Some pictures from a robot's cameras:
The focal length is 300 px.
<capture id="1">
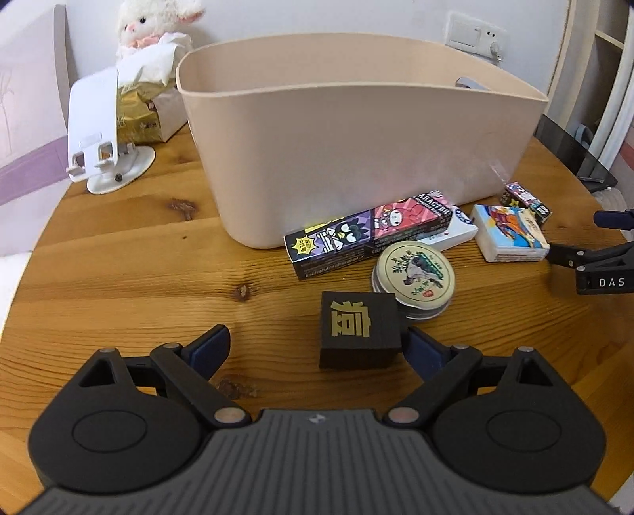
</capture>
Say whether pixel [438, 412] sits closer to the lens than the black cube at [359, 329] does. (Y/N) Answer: Y
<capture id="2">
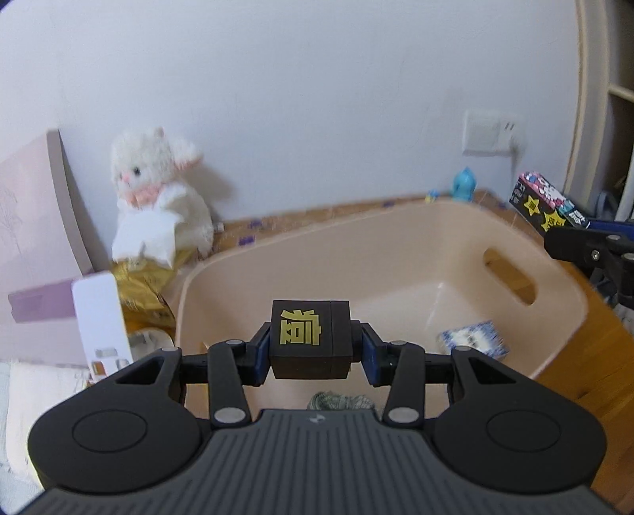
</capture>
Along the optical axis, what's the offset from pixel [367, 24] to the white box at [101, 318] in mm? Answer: -128 mm
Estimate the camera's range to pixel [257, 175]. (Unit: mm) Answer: 495 mm
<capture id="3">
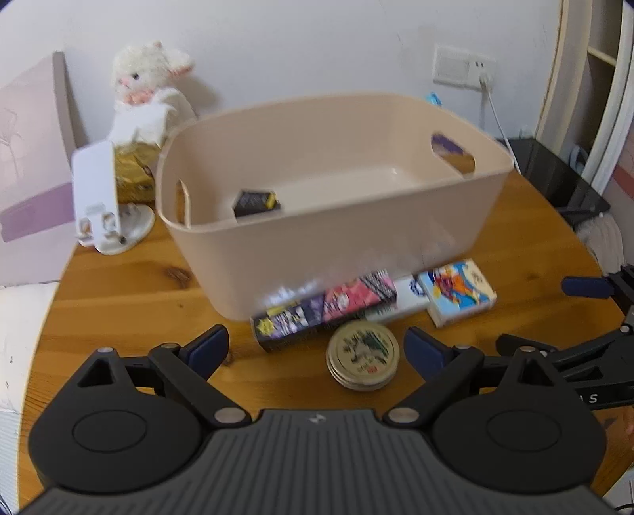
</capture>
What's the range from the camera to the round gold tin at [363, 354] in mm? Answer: 201 mm
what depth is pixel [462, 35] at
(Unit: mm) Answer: 442 mm
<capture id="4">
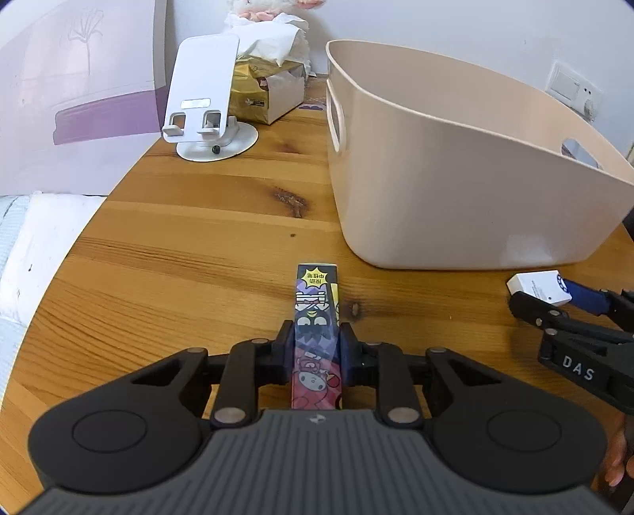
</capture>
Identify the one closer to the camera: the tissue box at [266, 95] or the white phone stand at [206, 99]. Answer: the white phone stand
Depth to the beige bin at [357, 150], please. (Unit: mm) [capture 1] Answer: 147 mm
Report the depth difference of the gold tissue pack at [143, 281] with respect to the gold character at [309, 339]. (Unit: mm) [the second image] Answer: 186 mm
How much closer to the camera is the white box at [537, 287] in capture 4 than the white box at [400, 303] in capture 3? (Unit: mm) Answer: 58 mm
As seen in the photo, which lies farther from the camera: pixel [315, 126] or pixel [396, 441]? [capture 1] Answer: pixel [315, 126]
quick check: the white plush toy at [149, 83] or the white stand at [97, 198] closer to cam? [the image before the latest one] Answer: the white stand
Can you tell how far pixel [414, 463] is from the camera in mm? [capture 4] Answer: 44 mm
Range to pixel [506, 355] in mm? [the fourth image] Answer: 161 mm
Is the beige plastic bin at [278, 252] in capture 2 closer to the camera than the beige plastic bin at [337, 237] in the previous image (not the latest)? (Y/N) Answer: N
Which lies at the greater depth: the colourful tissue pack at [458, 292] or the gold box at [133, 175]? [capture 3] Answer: the gold box
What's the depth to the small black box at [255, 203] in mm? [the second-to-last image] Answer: 296 mm
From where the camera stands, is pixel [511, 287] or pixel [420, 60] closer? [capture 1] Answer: pixel [511, 287]
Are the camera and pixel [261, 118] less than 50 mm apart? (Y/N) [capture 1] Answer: N
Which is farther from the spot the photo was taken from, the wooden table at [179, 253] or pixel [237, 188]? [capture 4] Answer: pixel [237, 188]
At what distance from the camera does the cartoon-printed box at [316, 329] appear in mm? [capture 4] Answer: 137 mm
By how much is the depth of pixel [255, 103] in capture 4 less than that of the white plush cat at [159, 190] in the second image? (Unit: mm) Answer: 66 mm
